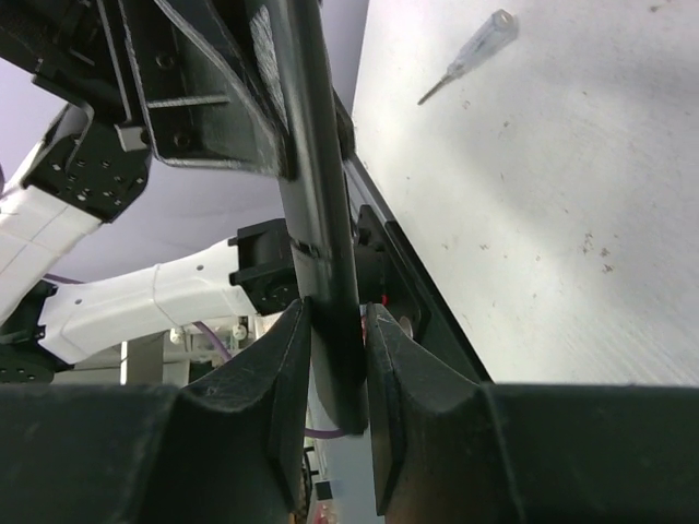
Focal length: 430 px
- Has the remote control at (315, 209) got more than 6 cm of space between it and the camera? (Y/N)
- Y
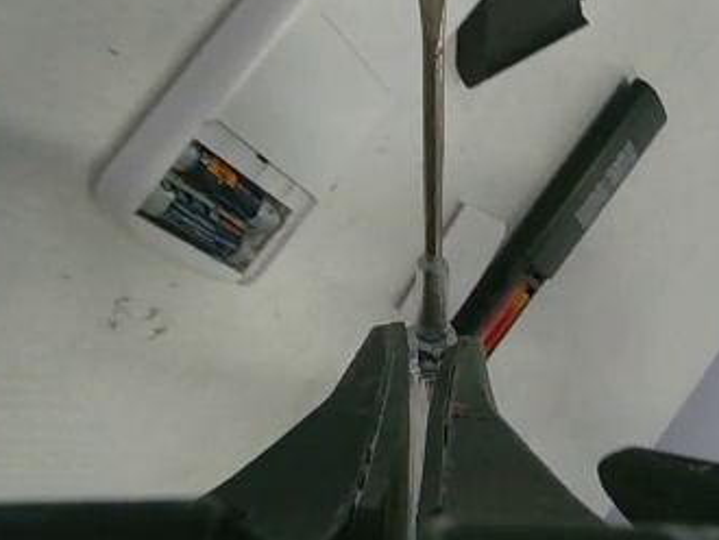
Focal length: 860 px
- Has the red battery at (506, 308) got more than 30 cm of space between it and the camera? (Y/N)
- Y
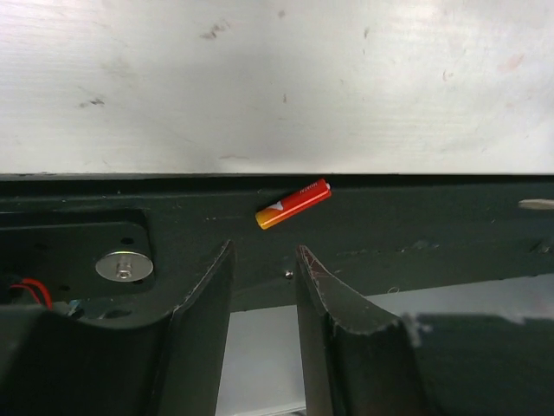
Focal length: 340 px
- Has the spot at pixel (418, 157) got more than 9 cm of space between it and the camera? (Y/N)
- Y
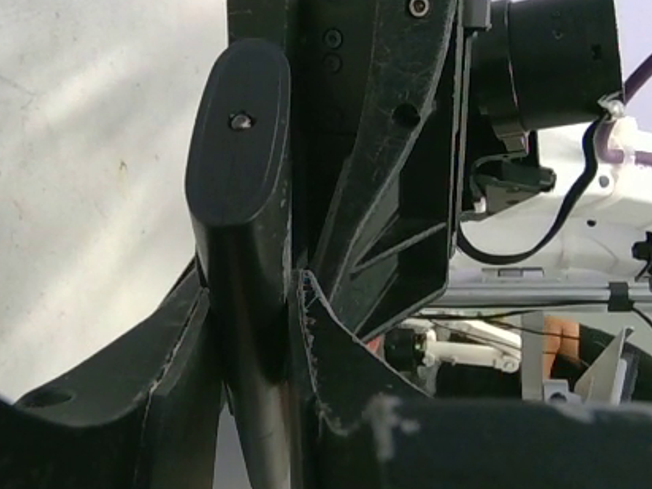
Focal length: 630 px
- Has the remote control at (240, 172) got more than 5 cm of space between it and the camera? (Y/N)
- Y
